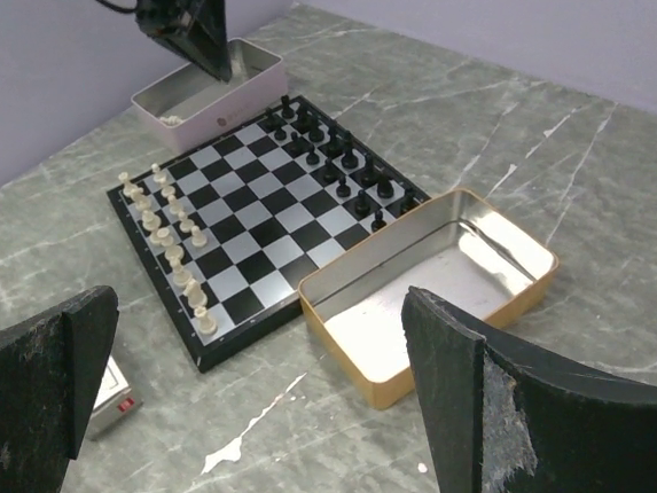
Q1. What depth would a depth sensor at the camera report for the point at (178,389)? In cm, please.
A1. 42.7 cm

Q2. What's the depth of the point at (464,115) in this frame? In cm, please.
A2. 62.5 cm

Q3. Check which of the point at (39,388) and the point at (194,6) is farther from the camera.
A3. The point at (194,6)

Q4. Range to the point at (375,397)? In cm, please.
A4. 38.6 cm

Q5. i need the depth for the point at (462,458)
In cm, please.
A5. 10.7 cm

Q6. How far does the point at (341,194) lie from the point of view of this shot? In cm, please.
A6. 53.2 cm

